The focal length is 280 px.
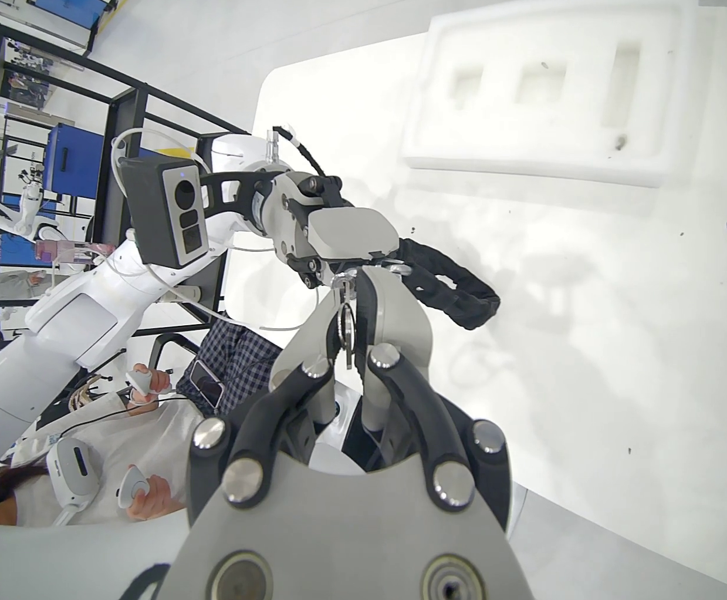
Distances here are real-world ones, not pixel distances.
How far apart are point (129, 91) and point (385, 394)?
1158 millimetres

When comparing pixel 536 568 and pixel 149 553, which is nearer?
pixel 149 553

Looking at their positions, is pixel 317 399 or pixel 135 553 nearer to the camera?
pixel 317 399

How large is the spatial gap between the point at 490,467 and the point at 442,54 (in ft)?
1.61

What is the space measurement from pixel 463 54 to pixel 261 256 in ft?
1.69

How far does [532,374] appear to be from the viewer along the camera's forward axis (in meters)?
0.35

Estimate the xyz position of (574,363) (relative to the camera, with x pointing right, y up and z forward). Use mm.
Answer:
(251, -76, 330)

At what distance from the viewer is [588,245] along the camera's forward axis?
0.32 meters

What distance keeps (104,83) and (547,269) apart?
16.453 ft

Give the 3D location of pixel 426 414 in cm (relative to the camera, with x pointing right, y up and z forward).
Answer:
(1.5, -2.8, 7.0)

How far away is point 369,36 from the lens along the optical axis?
1079 mm

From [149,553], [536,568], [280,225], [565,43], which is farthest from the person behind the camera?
[536,568]

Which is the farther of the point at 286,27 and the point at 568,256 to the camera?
the point at 286,27

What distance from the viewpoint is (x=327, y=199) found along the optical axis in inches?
7.44

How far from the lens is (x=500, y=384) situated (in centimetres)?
37.6

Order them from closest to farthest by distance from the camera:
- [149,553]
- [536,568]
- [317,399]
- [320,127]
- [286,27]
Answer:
[317,399] < [149,553] < [320,127] < [536,568] < [286,27]

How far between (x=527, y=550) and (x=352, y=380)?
0.95 m

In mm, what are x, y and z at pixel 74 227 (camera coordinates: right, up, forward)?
(-3049, 755, 2686)

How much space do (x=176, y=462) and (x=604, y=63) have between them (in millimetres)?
1079

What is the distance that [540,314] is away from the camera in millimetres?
348

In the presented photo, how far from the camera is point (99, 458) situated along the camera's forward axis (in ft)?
2.00

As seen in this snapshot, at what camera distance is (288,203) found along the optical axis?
7.75 inches

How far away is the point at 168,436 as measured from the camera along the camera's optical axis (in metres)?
0.71
